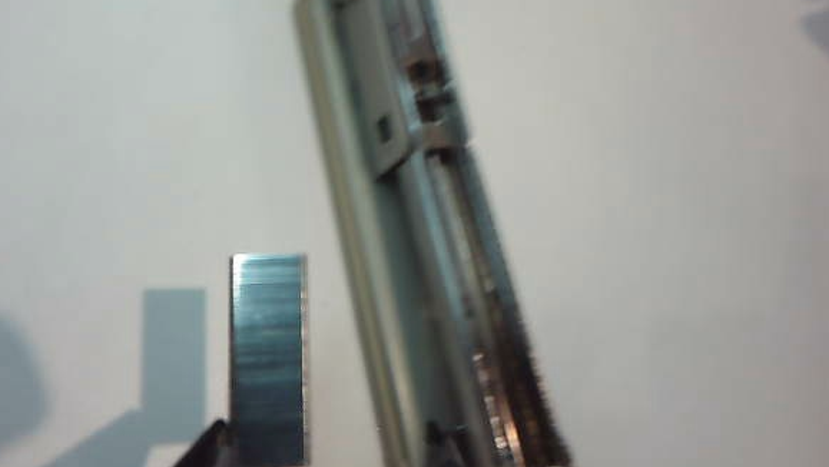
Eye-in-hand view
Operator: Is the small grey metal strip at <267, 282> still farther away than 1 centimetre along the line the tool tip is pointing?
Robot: yes
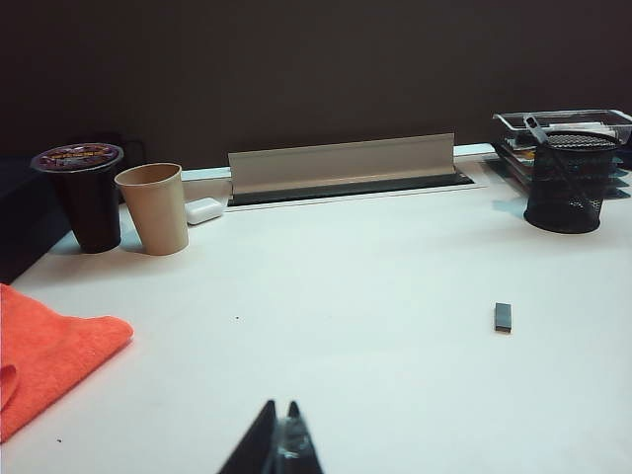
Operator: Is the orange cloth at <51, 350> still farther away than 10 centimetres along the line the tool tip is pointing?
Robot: yes
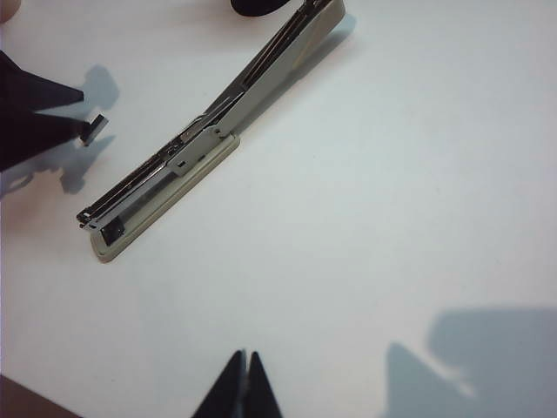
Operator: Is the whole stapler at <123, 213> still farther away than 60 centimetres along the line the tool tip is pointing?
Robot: no
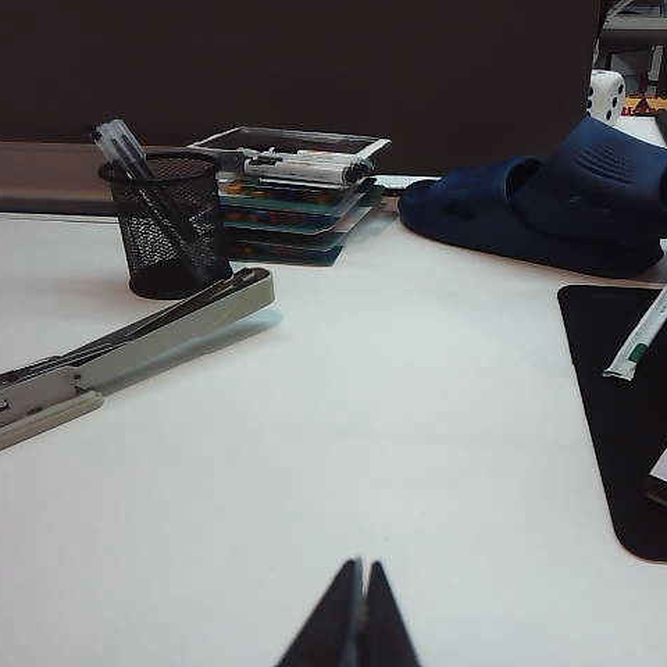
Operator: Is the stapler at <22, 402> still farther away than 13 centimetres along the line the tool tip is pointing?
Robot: yes
